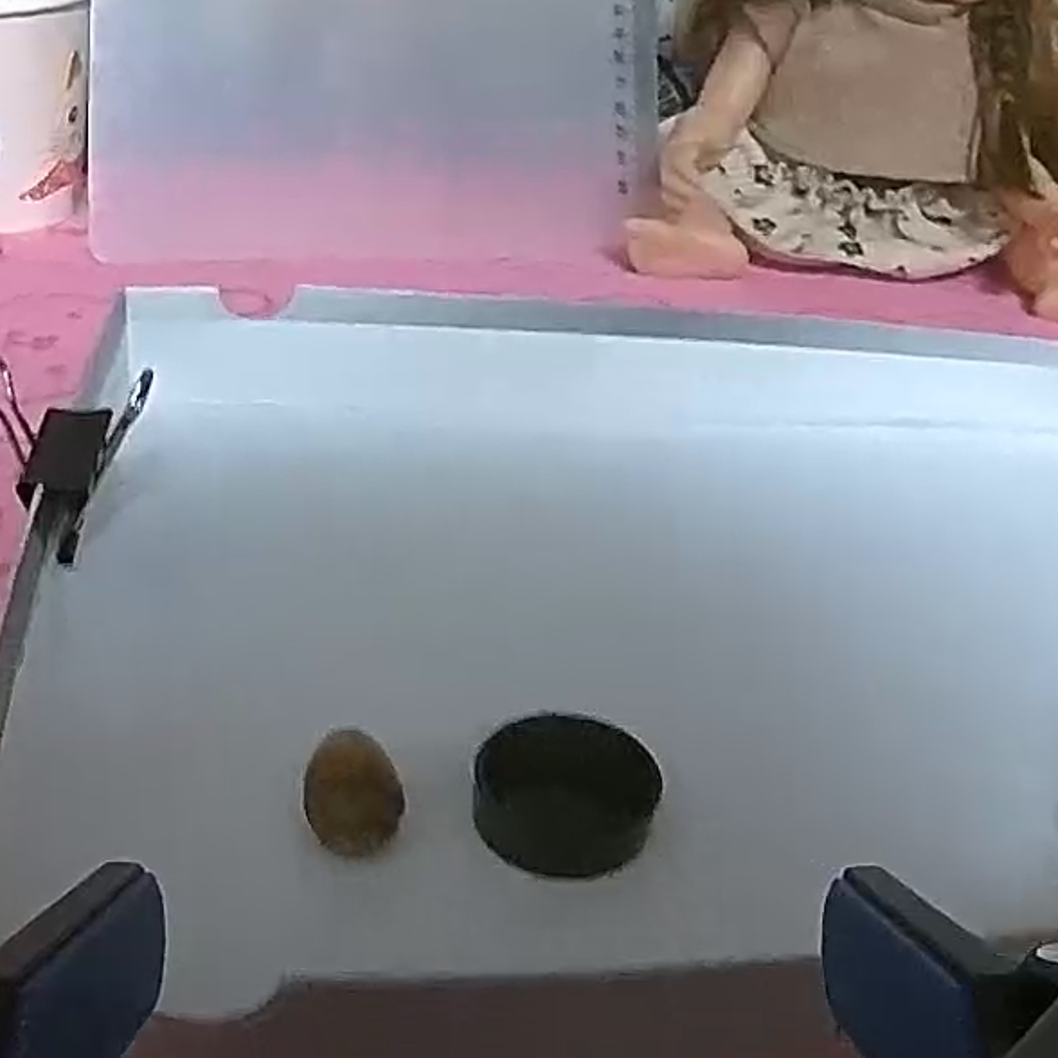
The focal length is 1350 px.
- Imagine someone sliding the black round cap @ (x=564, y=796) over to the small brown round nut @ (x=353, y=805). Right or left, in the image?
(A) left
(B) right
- (A) left
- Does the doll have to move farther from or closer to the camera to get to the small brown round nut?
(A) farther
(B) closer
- (B) closer
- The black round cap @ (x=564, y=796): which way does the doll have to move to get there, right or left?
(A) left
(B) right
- (A) left
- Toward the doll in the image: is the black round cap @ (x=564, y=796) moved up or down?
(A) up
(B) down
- (A) up
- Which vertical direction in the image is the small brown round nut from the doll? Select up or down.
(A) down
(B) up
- (A) down
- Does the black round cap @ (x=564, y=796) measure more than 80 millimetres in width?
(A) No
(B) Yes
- (A) No
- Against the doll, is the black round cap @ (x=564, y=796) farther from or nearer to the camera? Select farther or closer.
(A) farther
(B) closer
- (B) closer
